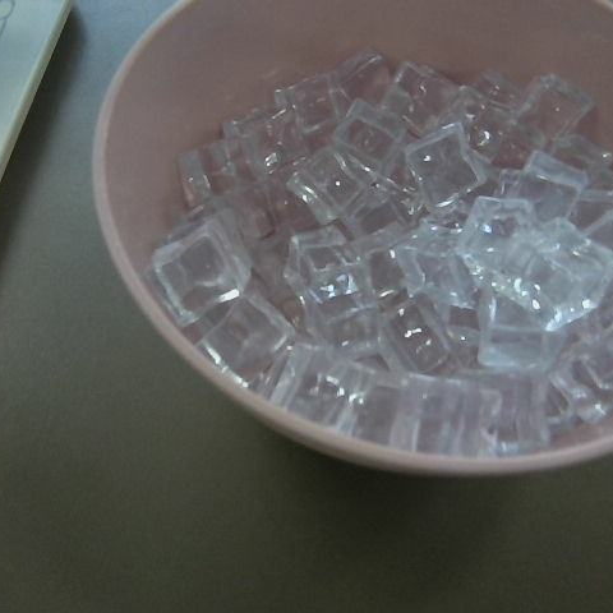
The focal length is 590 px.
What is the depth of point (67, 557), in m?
0.206
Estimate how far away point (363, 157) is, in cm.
23.6
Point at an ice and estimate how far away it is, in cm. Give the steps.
Pixel: (552, 107)
Endpoints: (527, 90), (577, 123)
Apparent span = sqrt((577 - 527)**2 + (123 - 90)**2) = 60 px
True span ~ 2.4 cm
Distance = focal length * true span / apparent span = 590 * 2.4 / 60 = 23.6 cm
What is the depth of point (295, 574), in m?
0.207
